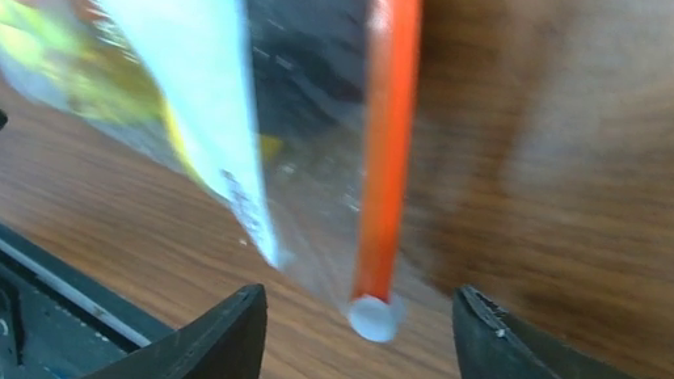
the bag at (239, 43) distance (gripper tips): 0.074 m.
